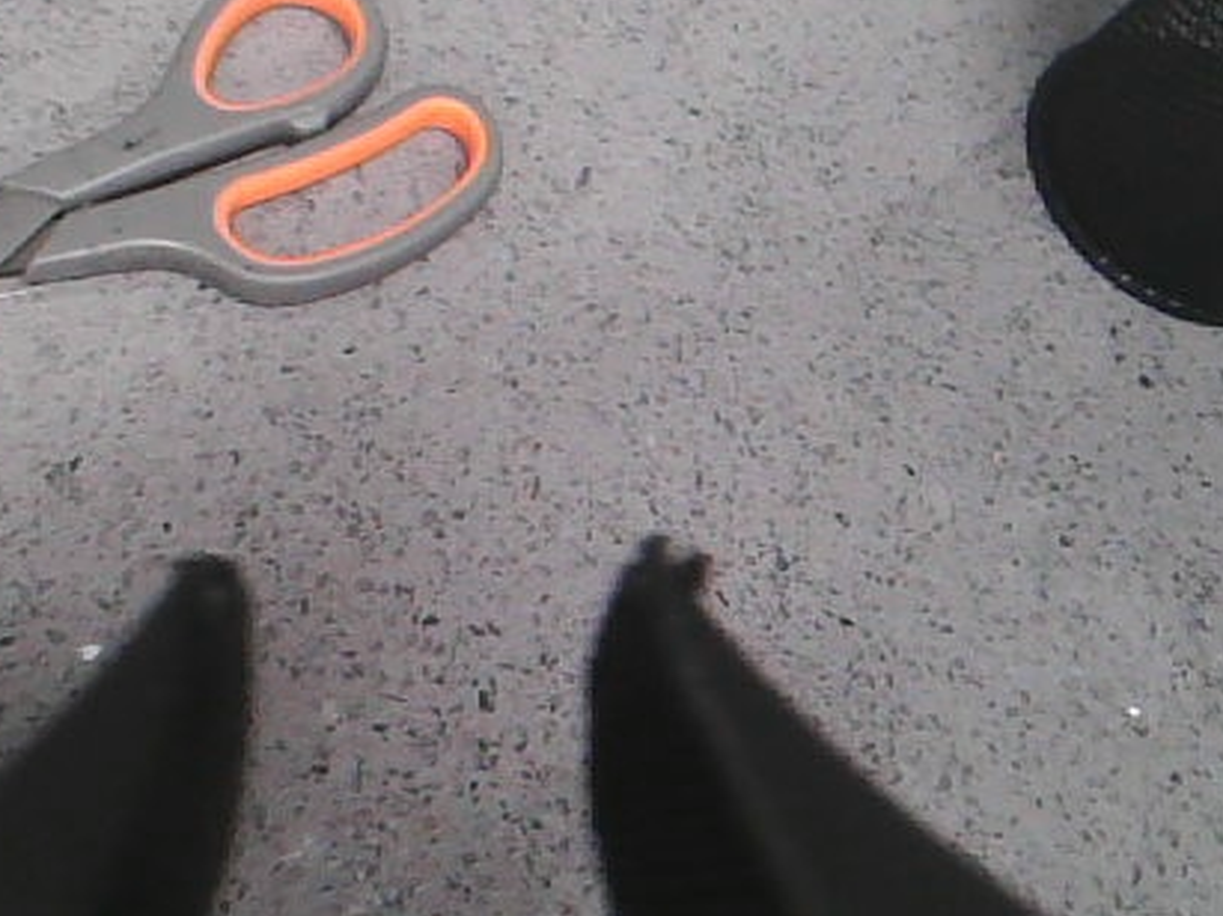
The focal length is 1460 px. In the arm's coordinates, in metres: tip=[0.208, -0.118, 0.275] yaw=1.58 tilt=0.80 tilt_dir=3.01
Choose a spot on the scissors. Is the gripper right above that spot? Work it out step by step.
Scissors: pixel (150, 191)
Where the gripper would land: (260, 814)
Gap right in the picture ≈ -0.031 m
Gap up in the picture ≈ 0.118 m
Picture right, in the arm's axes = (cos(yaw), sin(yaw)) = (cos(1.58), sin(1.58)) = (-0.009, 1.000)
Picture up, in the arm's axes = (-sin(yaw), cos(yaw)) = (-1.000, -0.009)
Move = gap right * picture right + gap up * picture up = -0.031 * (-0.009, 1.000) + 0.118 * (-1.000, -0.009) = (-0.118, -0.032) m
Target = tip + move = (0.208, -0.118) + (-0.118, -0.032) = (0.090, -0.150) m
Distance to move = sqrt((-0.118)^2 + (-0.032)^2) = 0.122 m
Lined up (within 0.02 m)? 0.122 >= 0.02, so no
